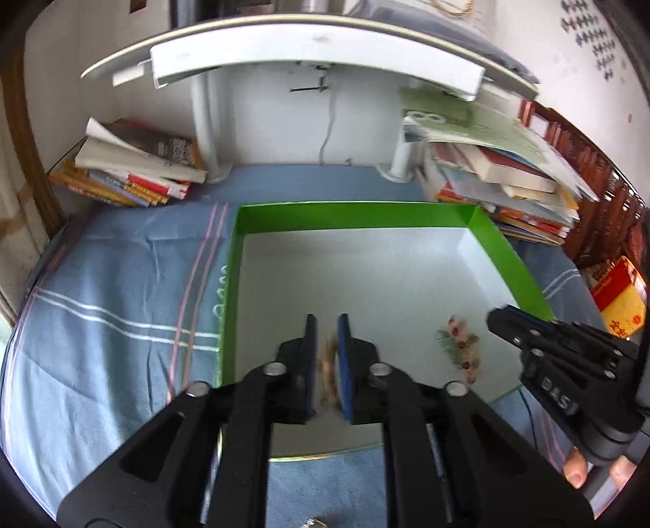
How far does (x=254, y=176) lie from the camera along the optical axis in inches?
16.49

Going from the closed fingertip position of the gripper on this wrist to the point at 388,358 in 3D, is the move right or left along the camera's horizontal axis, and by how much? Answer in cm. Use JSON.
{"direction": "right", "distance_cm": 5.6}

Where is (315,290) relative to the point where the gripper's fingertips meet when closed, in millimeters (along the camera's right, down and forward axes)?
(-8, -2, 116)

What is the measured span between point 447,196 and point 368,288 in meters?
0.182

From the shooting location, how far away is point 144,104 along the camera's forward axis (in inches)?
12.47

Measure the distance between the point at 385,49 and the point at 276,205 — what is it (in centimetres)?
16.0

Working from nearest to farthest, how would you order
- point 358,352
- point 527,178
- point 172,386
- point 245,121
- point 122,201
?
point 358,352 → point 172,386 → point 527,178 → point 122,201 → point 245,121

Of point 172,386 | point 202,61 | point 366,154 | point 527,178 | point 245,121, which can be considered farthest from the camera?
point 366,154

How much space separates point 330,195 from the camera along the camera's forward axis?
0.391 m

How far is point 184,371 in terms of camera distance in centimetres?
17.8

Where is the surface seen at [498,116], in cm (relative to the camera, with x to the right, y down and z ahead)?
(27.4, -22.2, 27.4)

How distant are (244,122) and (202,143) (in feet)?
0.320

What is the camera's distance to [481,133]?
20.4cm

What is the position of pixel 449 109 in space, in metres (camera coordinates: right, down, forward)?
(0.157, -0.187, 0.244)

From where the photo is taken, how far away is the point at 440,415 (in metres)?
0.062

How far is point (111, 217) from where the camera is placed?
29.8 cm

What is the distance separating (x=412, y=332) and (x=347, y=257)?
10.9cm

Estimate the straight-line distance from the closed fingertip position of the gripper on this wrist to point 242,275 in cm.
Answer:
11.0

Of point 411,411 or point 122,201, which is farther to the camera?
point 122,201

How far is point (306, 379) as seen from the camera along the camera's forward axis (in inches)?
3.00

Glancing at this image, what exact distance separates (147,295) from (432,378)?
0.299 meters

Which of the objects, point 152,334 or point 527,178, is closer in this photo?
point 152,334

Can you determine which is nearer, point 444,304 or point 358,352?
point 358,352

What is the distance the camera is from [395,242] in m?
0.277

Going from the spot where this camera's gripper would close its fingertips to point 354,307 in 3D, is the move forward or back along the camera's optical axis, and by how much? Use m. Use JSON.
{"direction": "forward", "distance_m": 0.107}

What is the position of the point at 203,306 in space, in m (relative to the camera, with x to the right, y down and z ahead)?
(-0.120, 0.048, 0.225)

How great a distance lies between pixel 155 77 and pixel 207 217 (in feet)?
0.704
